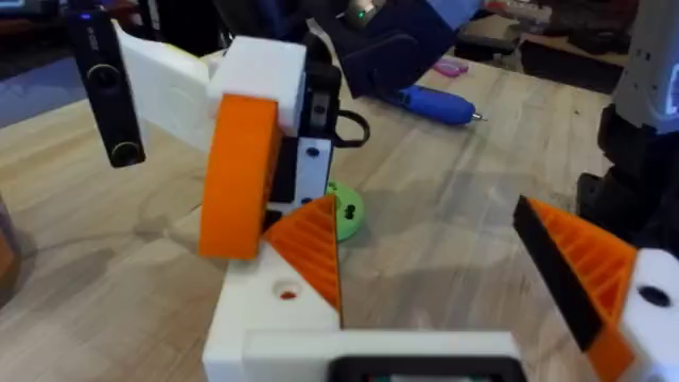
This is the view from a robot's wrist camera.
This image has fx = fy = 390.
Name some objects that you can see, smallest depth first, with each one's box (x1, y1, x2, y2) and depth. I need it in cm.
green round object: [327, 180, 365, 242]; 40.9 cm
blue screwdriver: [381, 85, 485, 125]; 61.8 cm

